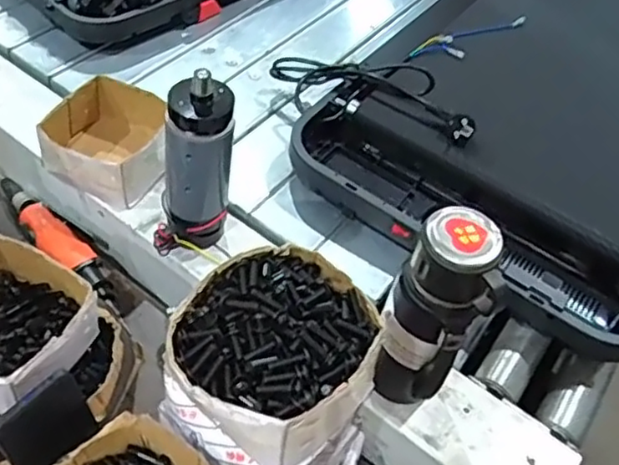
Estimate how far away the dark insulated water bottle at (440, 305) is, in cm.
60.0
